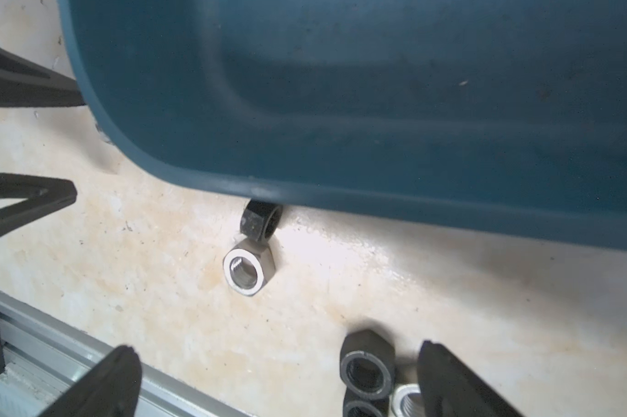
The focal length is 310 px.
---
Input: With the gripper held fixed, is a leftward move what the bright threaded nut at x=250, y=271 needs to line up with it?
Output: nope
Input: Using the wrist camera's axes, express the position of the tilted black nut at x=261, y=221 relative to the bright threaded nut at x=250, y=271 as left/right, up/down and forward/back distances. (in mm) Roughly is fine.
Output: 7 mm right / 29 mm up / 26 mm back
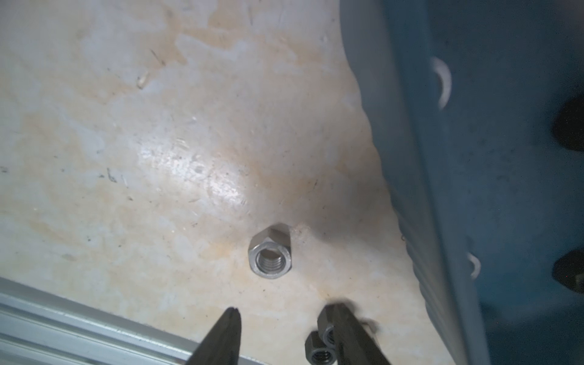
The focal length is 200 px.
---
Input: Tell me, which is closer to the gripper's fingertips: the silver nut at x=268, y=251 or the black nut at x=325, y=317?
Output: the silver nut
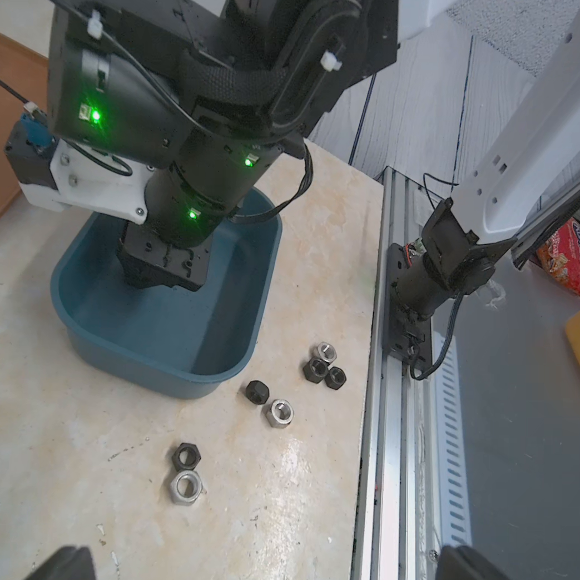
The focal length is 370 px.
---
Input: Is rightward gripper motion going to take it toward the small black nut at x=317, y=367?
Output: yep
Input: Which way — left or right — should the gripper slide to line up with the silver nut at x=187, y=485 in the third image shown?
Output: left
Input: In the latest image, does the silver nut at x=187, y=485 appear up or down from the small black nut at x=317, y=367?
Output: down
